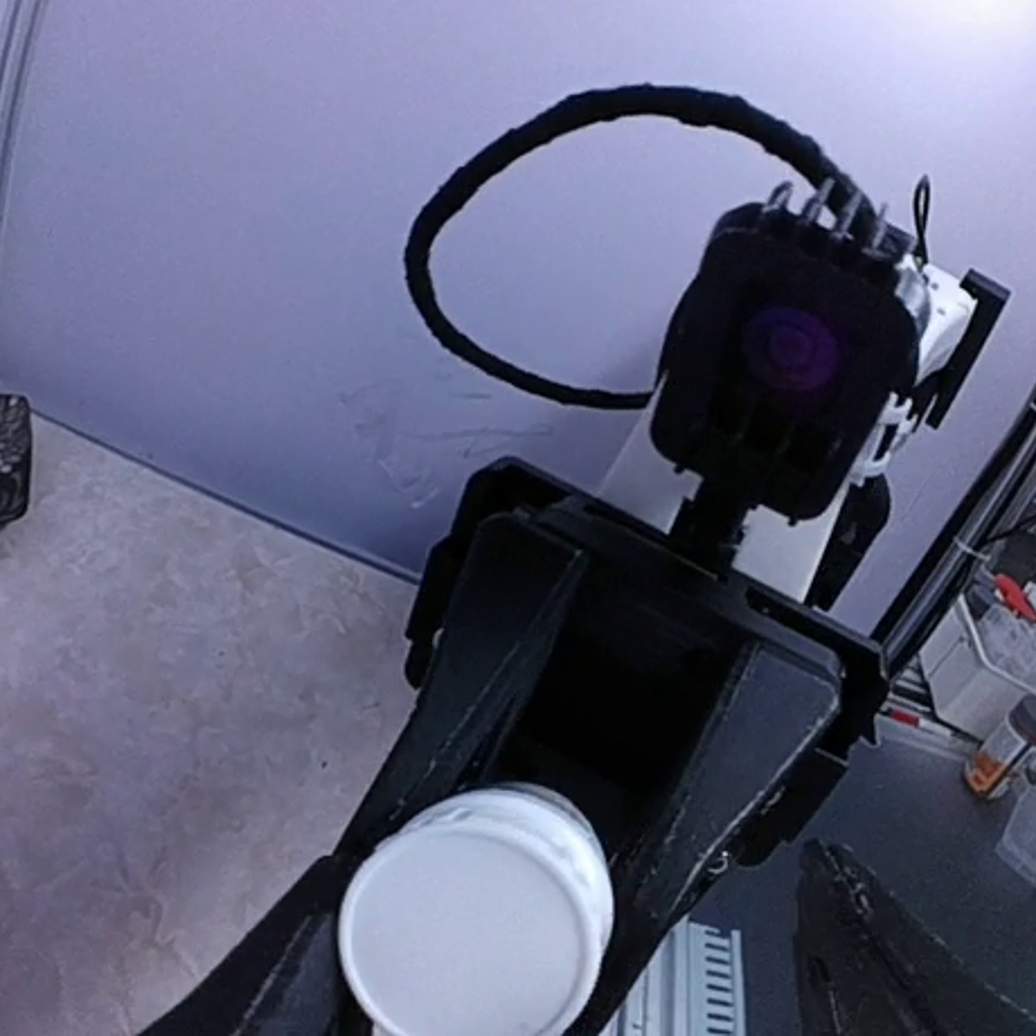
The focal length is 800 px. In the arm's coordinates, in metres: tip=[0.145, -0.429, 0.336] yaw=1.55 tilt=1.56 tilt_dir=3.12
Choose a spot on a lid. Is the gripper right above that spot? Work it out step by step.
Lid: pixel (467, 929)
Going straight down, the gripper lands at: (582, 890)
Error right in the picture ≈ -0.016 m
Error up in the picture ≈ -0.013 m
Picture right, in the arm's axes = (cos(yaw), sin(yaw)) = (cos(1.55), sin(1.55)) = (0.021, 1.000)
Picture up, in the arm's axes = (-sin(yaw), cos(yaw)) = (-1.000, 0.021)
Move = error right * picture right + error up * picture up = -0.016 * (0.021, 1.000) + (-0.013) * (-1.000, 0.021) = (0.013, -0.016) m
Target = tip + move = (0.145, -0.429) + (0.013, -0.016) = (0.158, -0.445) m
Length of the move = sqrt(0.013^2 + (-0.016)^2) = 0.021 m
Lined up (within 0.02 m)? 0.021 >= 0.02, so no
